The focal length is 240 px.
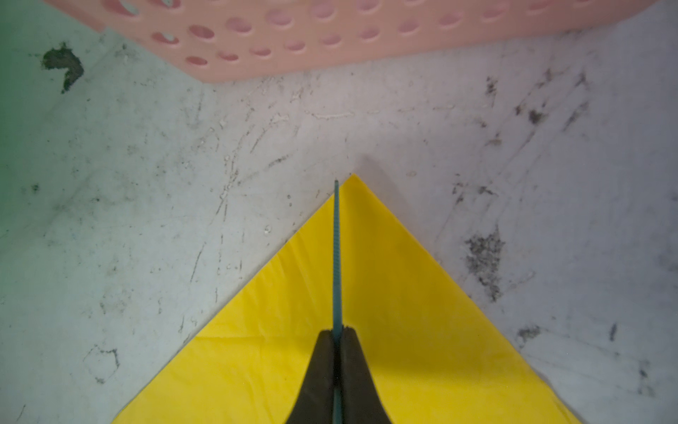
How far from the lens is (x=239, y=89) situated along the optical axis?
12.4 cm

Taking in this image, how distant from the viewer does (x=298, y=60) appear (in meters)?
0.105

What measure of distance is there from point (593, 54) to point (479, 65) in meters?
0.043

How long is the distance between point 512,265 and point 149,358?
191 mm

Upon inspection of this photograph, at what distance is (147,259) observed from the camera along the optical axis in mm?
134

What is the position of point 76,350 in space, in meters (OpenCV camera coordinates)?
(-0.154, 0.081, 0.142)

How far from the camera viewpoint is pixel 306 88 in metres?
0.118

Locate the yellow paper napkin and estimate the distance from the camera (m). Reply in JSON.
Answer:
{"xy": [422, 330], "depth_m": 0.107}

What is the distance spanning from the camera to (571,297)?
0.323ft

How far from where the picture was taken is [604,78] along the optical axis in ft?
0.317

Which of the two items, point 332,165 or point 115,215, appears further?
point 115,215

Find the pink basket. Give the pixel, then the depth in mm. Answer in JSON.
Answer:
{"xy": [293, 36], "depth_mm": 88}

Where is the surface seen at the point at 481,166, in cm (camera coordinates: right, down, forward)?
(6.4, -1.6, 10.4)

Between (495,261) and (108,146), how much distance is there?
0.693ft

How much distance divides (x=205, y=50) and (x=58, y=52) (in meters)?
0.130

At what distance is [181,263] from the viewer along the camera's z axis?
130 mm

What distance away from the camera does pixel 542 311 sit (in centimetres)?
10.0

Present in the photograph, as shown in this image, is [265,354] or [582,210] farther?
[265,354]

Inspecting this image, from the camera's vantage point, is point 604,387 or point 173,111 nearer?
point 604,387
